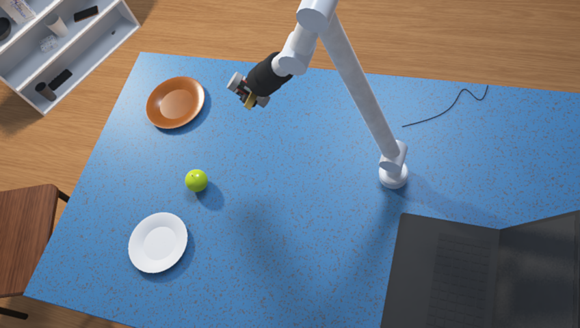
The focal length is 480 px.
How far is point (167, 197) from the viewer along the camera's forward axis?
50.89 inches

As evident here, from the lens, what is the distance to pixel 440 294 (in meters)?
1.03

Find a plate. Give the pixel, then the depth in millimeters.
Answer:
[175,102], 1433 millimeters

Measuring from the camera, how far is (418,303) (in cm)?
103.5

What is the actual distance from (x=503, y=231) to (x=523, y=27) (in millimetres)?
1696

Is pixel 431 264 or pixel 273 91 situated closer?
pixel 273 91

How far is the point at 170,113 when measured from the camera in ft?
4.65

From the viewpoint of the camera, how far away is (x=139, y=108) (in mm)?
1455

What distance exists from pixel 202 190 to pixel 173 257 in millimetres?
190

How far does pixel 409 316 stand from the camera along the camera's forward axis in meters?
1.03

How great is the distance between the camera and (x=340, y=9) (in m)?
2.66

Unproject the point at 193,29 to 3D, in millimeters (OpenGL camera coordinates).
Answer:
(-566, 792, -2805)

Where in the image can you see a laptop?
(484, 275)

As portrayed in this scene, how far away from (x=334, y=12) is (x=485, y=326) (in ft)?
2.33

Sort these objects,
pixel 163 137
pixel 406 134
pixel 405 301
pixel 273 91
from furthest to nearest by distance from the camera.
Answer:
pixel 163 137, pixel 406 134, pixel 405 301, pixel 273 91

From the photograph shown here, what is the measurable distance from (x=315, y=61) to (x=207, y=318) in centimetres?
170.4

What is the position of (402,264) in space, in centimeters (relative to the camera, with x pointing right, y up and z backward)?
(25.5, -22.7, -108.0)

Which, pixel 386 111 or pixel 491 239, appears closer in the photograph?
pixel 491 239

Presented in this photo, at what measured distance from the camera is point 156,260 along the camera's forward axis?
1209mm
